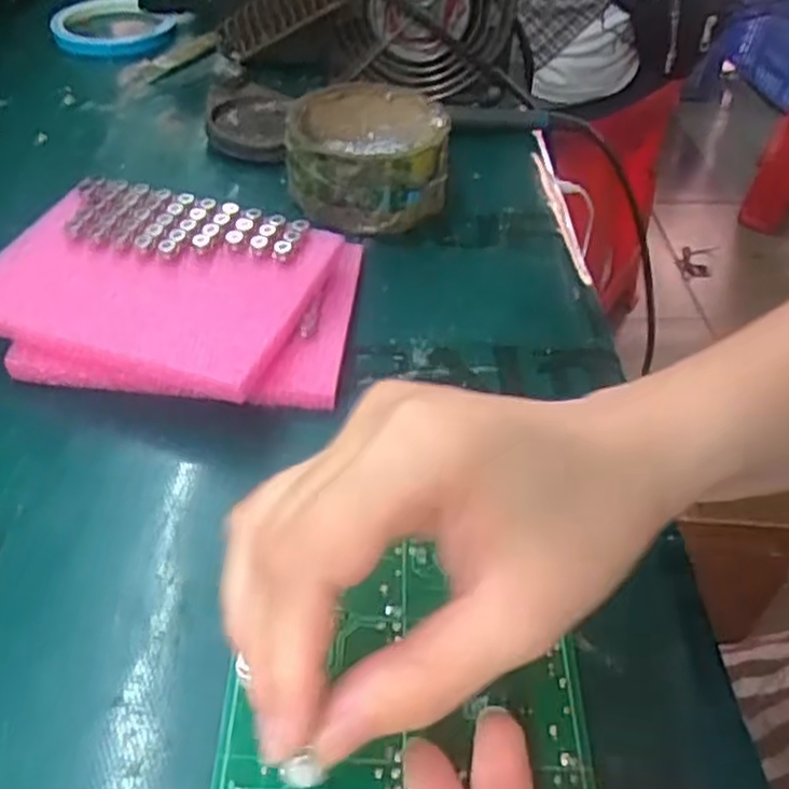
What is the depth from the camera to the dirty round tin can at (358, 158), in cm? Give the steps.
Edge pixels: (285, 158), (448, 158)
True size across the view ≈ 9.2 cm
Apparent size = 448 - 285 = 163 px
Focal length ≈ 810 px
Depth = focal length * true size / apparent size = 810 * 9.2 / 163 = 45.7 cm
